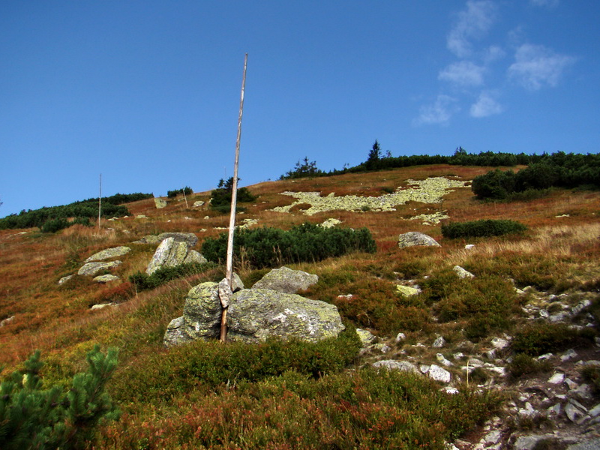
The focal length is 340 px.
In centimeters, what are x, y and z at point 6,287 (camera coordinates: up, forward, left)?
(-341, 1805, 1597)

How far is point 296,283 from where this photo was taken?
10.1 m

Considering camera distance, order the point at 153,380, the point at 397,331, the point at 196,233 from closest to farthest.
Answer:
the point at 153,380, the point at 397,331, the point at 196,233

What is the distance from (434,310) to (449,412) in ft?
12.8

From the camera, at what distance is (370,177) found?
58.6 meters

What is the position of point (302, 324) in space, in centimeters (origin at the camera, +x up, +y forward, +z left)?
(-210, 723, -5)

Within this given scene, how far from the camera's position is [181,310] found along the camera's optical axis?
980 centimetres

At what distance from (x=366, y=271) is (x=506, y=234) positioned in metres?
7.91

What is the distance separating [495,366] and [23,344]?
12757 millimetres

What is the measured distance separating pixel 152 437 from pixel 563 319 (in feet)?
23.0

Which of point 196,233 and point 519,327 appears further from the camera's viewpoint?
point 196,233

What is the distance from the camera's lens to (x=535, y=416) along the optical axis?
13.9 ft

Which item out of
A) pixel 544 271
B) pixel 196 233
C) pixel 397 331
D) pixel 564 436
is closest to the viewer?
pixel 564 436

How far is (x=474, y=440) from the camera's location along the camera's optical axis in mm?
4083

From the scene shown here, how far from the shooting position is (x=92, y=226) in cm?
3236

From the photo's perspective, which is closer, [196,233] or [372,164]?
[196,233]

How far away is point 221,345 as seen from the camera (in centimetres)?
671

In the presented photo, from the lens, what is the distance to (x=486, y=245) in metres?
12.5

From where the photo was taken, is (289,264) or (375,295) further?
(289,264)

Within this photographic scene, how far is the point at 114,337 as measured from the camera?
364 inches

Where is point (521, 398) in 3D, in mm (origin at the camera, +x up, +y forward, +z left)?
(-2317, 4671, -2949)

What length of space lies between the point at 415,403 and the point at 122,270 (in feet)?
59.3

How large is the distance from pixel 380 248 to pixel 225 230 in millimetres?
14320
